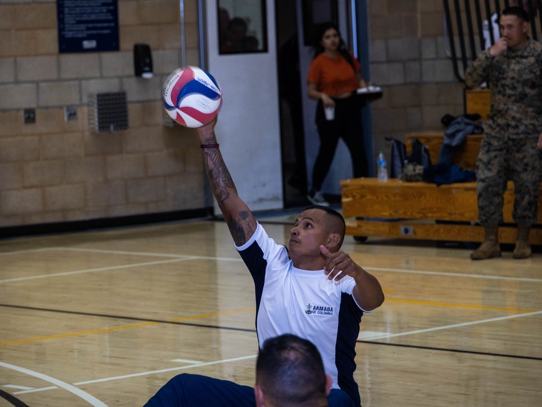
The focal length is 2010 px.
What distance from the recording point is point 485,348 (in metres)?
10.7

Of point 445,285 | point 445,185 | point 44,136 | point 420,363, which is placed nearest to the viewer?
point 420,363

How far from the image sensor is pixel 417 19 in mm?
26057

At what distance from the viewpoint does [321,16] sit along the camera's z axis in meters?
24.8

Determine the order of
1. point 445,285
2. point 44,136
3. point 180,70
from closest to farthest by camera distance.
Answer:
point 180,70
point 445,285
point 44,136

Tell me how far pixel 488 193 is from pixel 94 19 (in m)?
6.74

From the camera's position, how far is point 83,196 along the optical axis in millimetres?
21990

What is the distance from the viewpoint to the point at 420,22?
26041 mm

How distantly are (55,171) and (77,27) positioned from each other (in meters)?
1.56

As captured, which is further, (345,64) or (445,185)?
(345,64)

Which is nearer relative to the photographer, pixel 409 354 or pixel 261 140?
pixel 409 354

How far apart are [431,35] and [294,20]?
8.31ft

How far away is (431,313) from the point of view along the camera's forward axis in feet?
41.6

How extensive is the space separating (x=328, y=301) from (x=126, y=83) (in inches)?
624

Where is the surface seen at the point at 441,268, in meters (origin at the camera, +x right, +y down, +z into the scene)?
(1.36, 0.52, 16.09)

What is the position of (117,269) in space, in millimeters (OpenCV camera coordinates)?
(-1304, 559, 17072)

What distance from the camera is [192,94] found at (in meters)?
7.67

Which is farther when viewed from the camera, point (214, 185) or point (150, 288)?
point (150, 288)

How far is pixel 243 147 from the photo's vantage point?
77.4 feet

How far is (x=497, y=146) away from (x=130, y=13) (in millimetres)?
7035

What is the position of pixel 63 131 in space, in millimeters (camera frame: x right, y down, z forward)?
(-2227, -771, 21552)

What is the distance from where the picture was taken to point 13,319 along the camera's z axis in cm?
1316

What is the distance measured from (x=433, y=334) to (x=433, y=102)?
14.9 m
